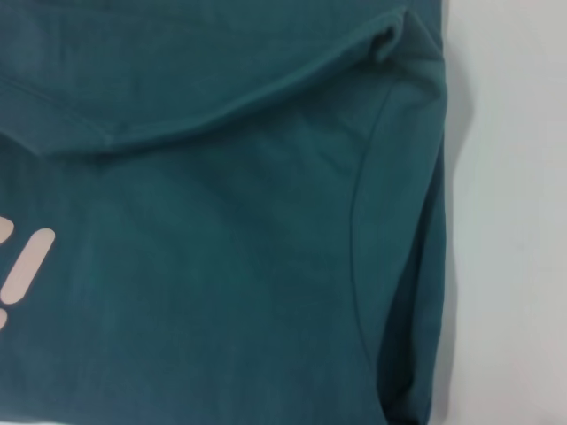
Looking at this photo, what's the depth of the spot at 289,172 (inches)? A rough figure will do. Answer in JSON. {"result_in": 9}
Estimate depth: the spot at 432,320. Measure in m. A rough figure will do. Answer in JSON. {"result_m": 0.22}
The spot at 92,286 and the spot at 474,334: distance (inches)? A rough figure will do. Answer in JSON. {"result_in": 6}
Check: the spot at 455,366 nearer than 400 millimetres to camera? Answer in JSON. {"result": true}
